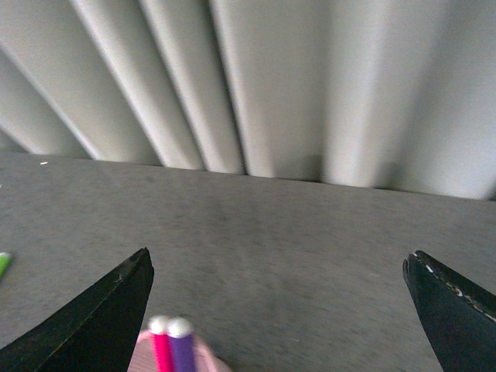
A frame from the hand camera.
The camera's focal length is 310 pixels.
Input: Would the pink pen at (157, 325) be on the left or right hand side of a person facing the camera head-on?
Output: Right
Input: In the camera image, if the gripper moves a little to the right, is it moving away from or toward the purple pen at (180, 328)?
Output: Away from
